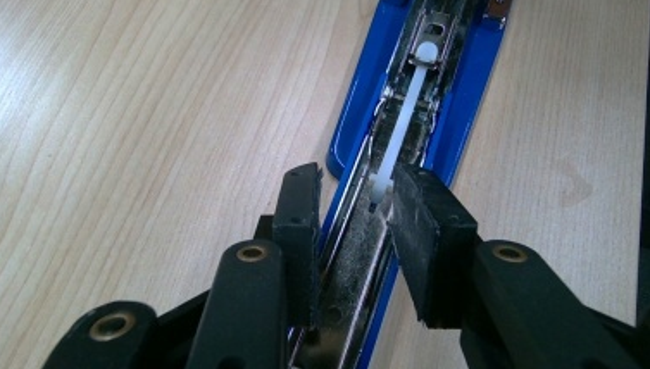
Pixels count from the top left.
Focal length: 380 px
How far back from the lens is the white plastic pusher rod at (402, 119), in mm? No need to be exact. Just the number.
125
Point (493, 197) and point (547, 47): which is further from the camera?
point (547, 47)
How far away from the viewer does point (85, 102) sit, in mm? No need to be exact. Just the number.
169
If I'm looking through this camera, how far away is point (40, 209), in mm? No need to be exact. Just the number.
151
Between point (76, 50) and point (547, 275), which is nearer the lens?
point (547, 275)
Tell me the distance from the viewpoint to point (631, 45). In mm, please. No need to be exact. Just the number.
170
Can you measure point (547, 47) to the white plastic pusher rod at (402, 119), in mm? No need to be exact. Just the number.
97
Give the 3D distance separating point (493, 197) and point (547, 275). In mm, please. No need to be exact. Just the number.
86
